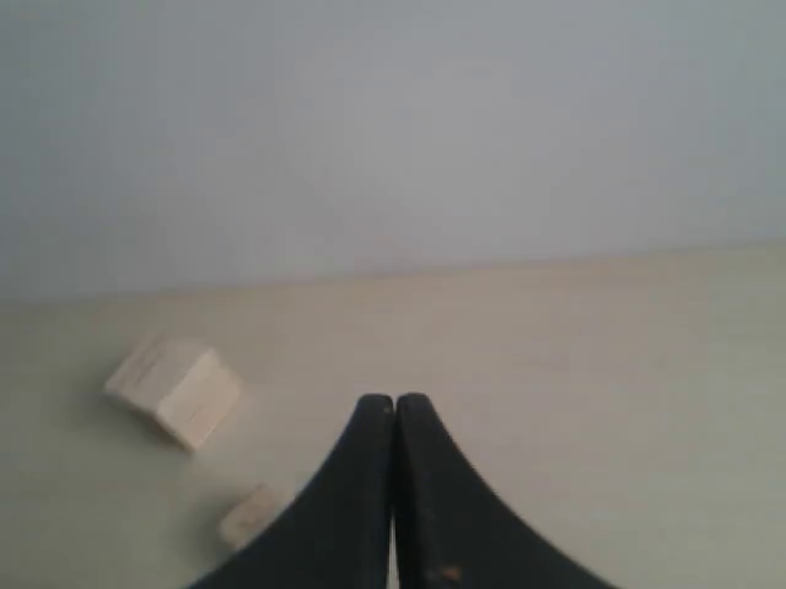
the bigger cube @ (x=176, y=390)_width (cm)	10.7
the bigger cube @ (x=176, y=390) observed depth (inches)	21.4
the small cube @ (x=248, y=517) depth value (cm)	47.5
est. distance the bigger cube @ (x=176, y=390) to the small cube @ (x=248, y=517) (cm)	13.5
